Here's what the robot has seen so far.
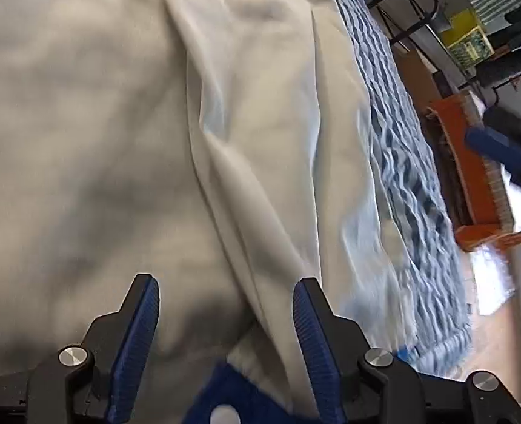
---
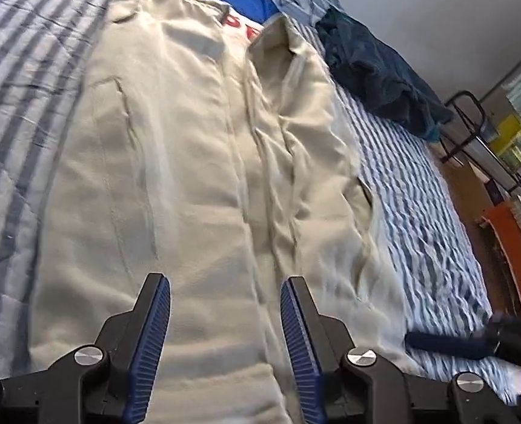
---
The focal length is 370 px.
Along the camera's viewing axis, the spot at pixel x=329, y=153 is 36 cm out.
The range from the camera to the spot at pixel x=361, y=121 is 54 cm.
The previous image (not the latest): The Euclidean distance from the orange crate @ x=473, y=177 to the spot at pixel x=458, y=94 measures 40 cm.
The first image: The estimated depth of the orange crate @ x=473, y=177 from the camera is 146 cm.
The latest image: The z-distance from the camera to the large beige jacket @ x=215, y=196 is 25 cm.
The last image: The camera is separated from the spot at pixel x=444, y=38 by 183 cm.
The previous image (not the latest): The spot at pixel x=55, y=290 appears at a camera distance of 11 cm.
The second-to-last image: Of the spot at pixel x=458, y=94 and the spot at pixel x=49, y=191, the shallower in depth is the spot at pixel x=49, y=191.
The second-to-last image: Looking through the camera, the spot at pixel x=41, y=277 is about 11 cm away.
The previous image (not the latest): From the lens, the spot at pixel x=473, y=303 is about 147 cm away.
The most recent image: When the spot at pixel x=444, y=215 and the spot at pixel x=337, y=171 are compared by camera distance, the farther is the spot at pixel x=444, y=215.
